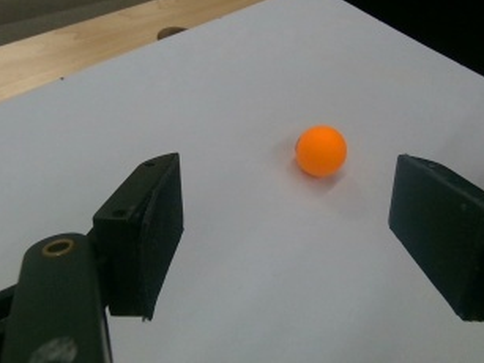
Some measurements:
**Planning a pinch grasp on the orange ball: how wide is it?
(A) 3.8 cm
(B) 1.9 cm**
A

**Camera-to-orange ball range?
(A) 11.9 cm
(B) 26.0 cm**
B

